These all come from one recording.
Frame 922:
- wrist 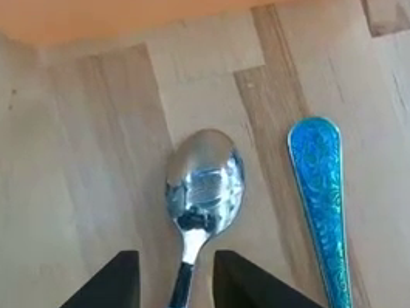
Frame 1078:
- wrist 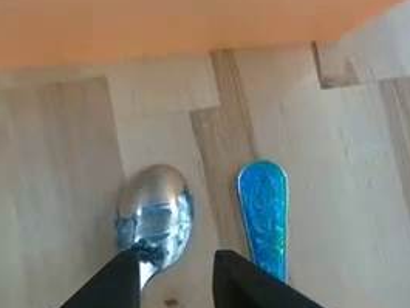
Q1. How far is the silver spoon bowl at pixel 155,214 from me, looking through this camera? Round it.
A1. 8in

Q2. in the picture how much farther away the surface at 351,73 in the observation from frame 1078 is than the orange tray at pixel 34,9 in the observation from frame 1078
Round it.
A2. 3in

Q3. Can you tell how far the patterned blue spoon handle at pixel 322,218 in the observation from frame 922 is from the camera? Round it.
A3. 8in

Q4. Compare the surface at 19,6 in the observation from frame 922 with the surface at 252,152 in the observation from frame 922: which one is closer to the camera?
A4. the surface at 19,6 in the observation from frame 922

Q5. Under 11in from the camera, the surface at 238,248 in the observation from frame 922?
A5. yes

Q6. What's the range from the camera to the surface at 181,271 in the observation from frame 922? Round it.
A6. 7in

